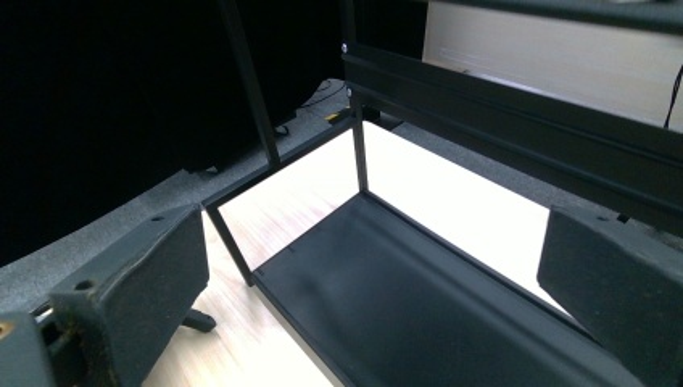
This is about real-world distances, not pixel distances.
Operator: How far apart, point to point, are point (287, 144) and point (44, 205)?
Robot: about 2.9 ft
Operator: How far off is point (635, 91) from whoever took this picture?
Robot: about 4.2 ft
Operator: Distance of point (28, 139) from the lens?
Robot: about 3.3 ft
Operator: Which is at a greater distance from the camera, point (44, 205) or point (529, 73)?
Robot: point (529, 73)
